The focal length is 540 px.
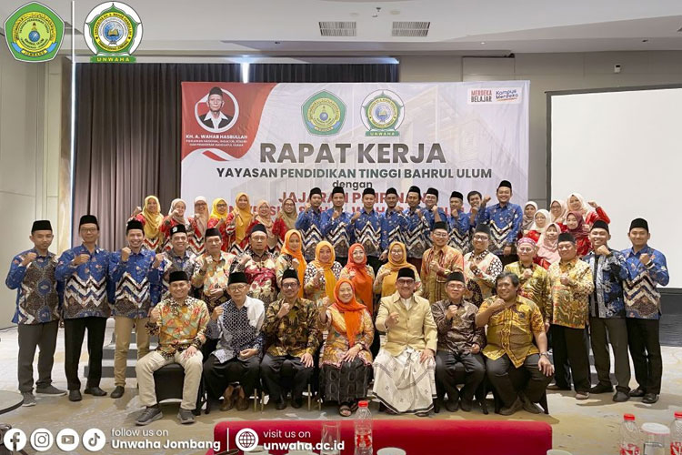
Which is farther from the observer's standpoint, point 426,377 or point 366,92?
point 366,92

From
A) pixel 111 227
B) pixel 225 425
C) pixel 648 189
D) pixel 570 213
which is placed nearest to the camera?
pixel 225 425

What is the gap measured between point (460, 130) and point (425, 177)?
73 cm

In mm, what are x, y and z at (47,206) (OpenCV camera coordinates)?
(-4268, -311, 7836)

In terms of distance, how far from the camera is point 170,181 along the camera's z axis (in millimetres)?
7688

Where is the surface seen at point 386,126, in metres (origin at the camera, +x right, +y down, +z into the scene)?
(0.56, -1.25, 6.71)

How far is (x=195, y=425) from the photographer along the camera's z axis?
3625 millimetres

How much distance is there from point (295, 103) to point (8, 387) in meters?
4.29

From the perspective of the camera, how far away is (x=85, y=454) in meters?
3.19

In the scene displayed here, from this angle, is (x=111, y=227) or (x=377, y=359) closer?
(x=377, y=359)

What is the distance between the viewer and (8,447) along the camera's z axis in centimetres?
273

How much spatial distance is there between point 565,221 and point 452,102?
2.18m

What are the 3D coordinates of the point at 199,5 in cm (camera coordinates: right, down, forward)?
(-161, -252, 612)

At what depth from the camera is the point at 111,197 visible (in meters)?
7.70

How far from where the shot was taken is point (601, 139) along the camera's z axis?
663 cm

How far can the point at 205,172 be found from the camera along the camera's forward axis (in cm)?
665

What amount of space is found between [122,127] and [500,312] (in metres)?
6.03

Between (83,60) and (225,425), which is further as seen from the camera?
(83,60)

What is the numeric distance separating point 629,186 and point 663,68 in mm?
2106

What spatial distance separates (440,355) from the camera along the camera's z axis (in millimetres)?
4031

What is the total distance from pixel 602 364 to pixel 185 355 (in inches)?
130

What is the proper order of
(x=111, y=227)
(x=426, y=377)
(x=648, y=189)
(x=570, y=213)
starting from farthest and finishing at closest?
(x=111, y=227) → (x=648, y=189) → (x=570, y=213) → (x=426, y=377)

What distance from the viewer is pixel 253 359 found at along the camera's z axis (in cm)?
394
